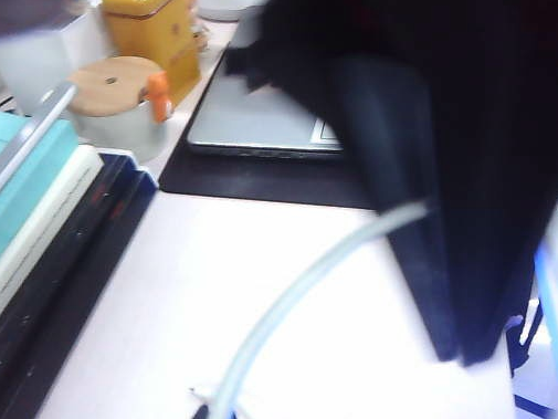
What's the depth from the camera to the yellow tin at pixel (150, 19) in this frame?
The estimated depth of the yellow tin at pixel (150, 19) from the camera is 539 mm.
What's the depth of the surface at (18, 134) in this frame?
The estimated depth of the surface at (18, 134) from the camera is 409 mm.
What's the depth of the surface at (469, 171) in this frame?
The estimated depth of the surface at (469, 171) from the camera is 95 mm.
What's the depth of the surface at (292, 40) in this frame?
The estimated depth of the surface at (292, 40) from the camera is 122 mm.
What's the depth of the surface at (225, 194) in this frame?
The estimated depth of the surface at (225, 194) from the camera is 491 mm.
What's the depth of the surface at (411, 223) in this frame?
The estimated depth of the surface at (411, 223) from the camera is 109 mm.
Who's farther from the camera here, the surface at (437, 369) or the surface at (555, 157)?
As for the surface at (437, 369) and the surface at (555, 157), the farther away is the surface at (437, 369).
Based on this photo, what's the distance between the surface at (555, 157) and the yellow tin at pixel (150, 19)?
As the crow flies, the surface at (555, 157) to the yellow tin at pixel (150, 19) is 525 mm.
